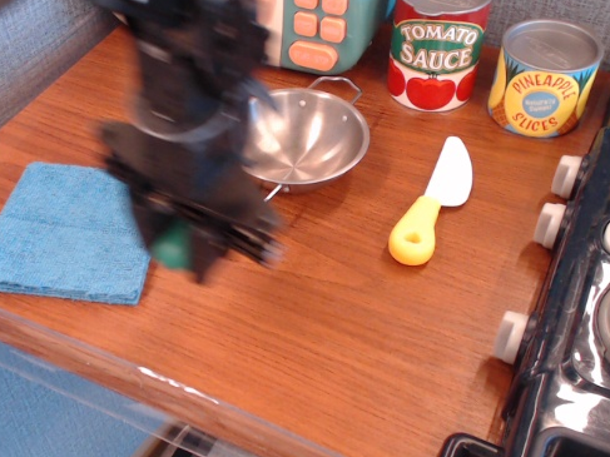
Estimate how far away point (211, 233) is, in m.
0.340
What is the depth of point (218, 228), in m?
0.341
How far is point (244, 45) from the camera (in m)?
0.273
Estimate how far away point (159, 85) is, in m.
0.284
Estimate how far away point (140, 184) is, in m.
0.353
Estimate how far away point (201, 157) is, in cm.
30.9
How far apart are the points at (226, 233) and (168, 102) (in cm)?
7.6
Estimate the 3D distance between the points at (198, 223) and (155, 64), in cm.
9.0
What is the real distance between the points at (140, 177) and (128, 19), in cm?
9.3
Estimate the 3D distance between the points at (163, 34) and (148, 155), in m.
0.065
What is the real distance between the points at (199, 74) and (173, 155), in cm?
4.8
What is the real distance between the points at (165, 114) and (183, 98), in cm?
1.9
